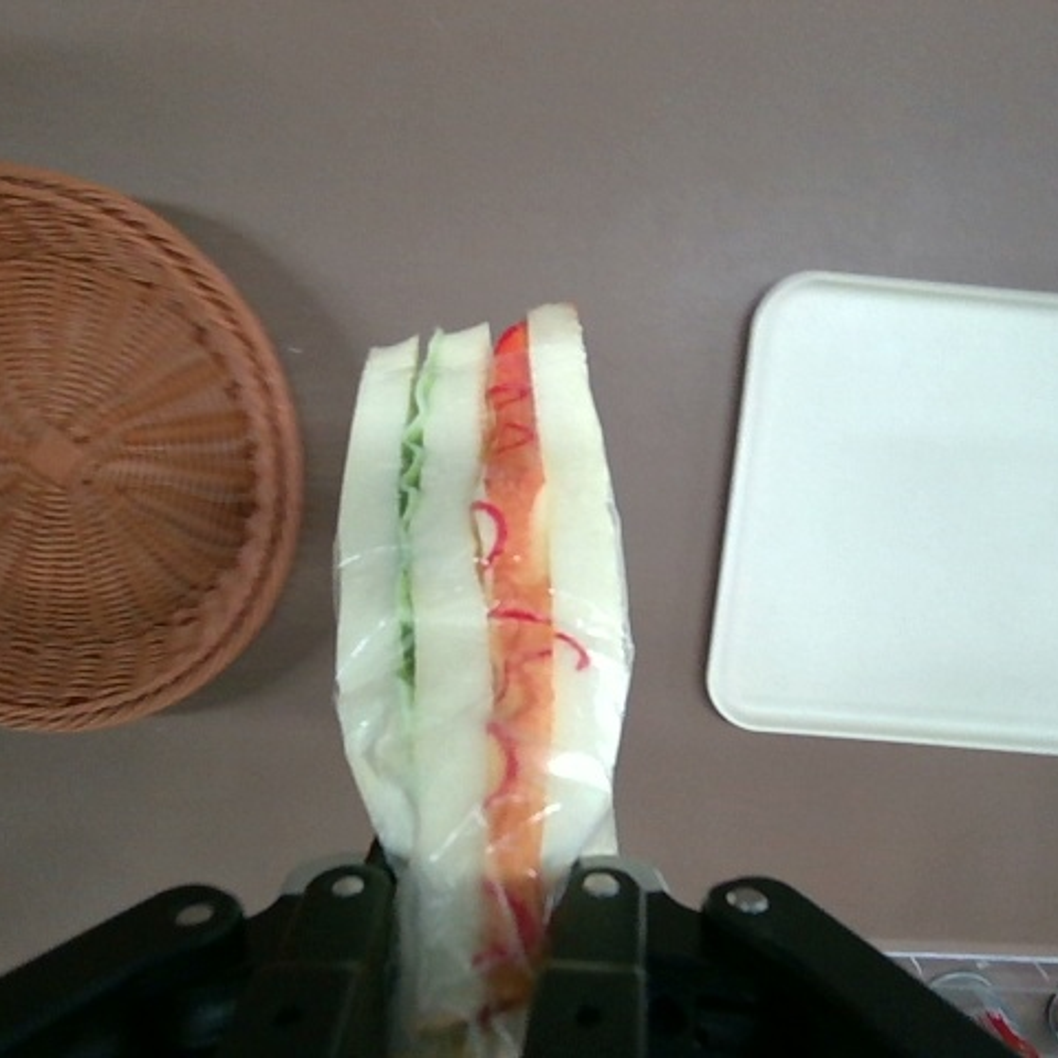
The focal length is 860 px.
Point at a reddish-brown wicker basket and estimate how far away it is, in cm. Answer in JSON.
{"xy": [69, 450], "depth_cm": 47.4}
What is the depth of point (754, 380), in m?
0.479
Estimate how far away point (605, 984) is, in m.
0.090
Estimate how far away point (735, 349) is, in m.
0.480
